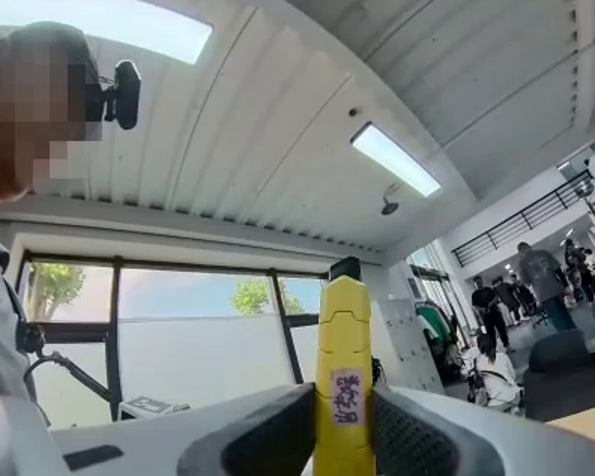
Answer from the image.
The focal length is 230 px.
Measured from the camera, point 412,322 is 2.77 m away.
Measured from the camera, point 362,218 is 2.97 m away.
Measured from the camera, point 259,305 is 2.63 m away.
Measured from the camera, point 364,90 is 1.53 m away.
